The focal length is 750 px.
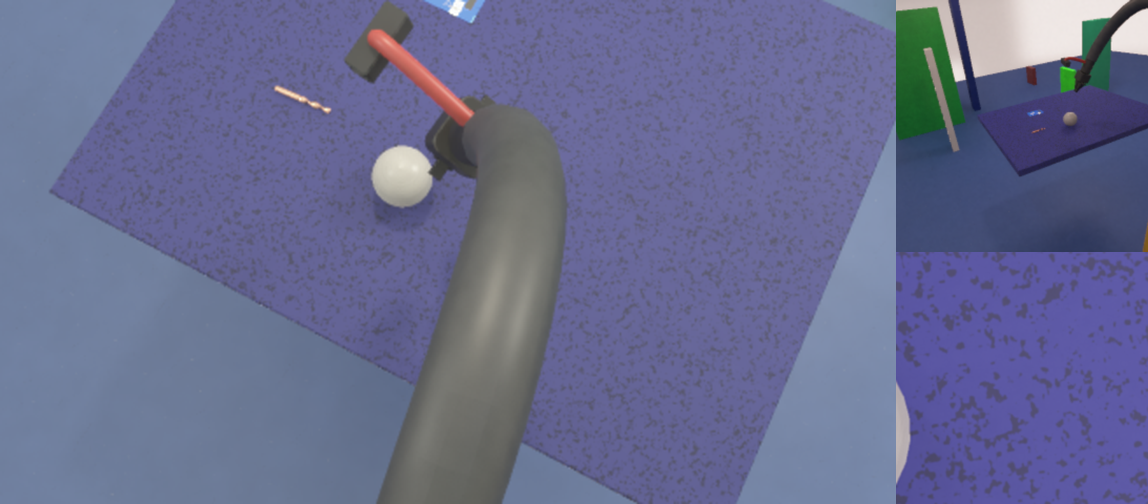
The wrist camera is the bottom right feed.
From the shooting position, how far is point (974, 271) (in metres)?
0.294

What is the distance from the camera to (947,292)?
0.291 meters

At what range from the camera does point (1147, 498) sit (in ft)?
1.006

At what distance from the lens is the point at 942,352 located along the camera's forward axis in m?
0.290
